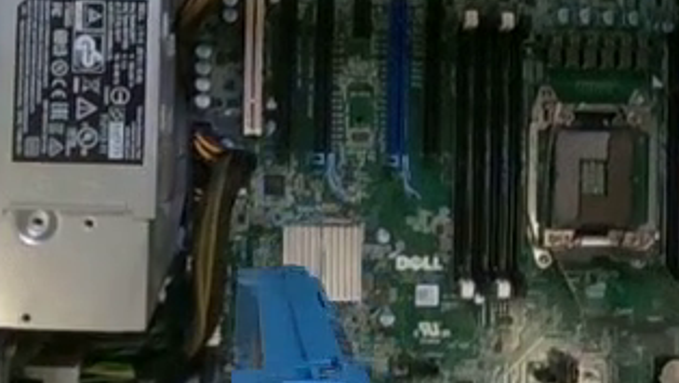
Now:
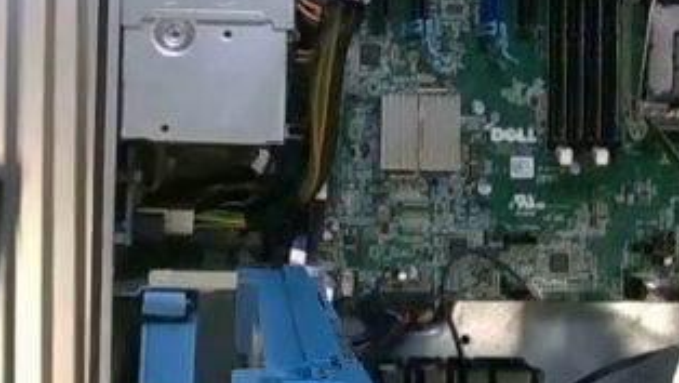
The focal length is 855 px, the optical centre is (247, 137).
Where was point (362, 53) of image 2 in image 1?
[266, 183]
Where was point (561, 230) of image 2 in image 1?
[465, 358]
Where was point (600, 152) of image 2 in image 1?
[502, 285]
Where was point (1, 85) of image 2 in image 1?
out of view
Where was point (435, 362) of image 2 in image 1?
out of view
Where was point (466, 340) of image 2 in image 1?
out of view
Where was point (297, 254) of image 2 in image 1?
out of view
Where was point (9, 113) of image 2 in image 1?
out of view
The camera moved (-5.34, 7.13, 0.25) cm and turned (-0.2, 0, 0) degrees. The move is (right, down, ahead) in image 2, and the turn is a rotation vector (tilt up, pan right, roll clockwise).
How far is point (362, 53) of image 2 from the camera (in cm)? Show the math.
Same point in image 1: (266, 183)
Lens distortion: small
With the camera's turn undone = (266, 183) rotated by (0.2, 0, 0) degrees = (266, 180)
Disparity in y = 180 - 53 = 127 px
Pixels from centre = 180 - 137 = 43 px
Depth = (focal length × move down - pixels from centre × move ahead) / disparity = (855 × 7.13 - 43 × 0.25) / 127 = (6096.15 - 10.75) / 127 = 6085.4 / 127 = 47.9 cm
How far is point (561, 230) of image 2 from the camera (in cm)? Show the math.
Same point in image 1: (465, 358)
Lens distortion: small
With the camera's turn undone = (465, 358) rotated by (0.2, 0, 0) degrees = (465, 355)
Disparity in y = 355 - 230 = 125 px
Pixels from centre = 355 - 137 = 218 px
Depth = (focal length × move down - pixels from centre × move ahead) / disparity = (855 × 7.13 - 218 × 0.25) / 125 = (6096.15 - 54.5) / 125 = 6041.65 / 125 = 48.3 cm
